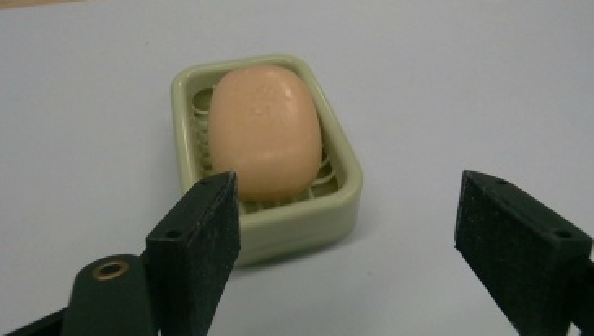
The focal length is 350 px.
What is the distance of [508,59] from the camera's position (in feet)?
0.947

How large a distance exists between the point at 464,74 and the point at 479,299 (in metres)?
0.183

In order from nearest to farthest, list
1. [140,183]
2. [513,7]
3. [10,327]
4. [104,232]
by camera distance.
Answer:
[10,327], [104,232], [140,183], [513,7]

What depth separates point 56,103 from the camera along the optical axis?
242mm

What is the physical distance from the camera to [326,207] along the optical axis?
0.514 feet

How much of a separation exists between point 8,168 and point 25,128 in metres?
0.034

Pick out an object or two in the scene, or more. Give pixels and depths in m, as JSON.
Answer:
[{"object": "pale green soap dish", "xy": [350, 193], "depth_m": 0.160}, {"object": "peach-coloured oval soap bar", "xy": [264, 129], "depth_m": 0.169}]

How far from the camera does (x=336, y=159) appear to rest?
178 millimetres

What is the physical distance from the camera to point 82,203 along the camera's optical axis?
193 millimetres

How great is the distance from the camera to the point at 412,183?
8.04 inches

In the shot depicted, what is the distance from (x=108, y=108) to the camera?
0.788ft

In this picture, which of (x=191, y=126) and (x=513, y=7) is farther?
(x=513, y=7)

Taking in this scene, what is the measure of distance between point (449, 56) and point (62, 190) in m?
0.291

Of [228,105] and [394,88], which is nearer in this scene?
[228,105]

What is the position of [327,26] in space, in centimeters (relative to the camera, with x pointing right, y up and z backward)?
(2.8, 12.4, -31.3)

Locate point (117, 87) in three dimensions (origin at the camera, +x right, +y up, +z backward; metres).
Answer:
(-0.126, 0.057, -0.255)

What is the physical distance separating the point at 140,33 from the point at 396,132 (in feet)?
0.736

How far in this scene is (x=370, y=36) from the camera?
0.305 meters
